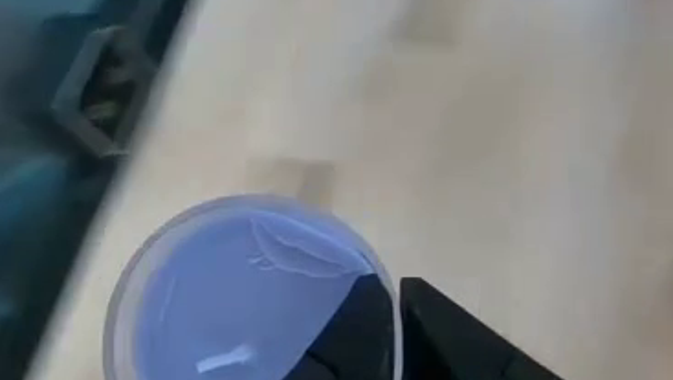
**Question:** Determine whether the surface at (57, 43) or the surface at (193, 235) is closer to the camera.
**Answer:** The surface at (193, 235)

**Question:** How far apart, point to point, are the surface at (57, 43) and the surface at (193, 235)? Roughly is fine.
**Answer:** About 157mm

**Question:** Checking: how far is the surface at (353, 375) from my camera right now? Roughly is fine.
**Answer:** About 67mm

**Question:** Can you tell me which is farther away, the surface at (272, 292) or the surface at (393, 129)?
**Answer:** The surface at (393, 129)

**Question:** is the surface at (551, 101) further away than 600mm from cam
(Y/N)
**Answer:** N

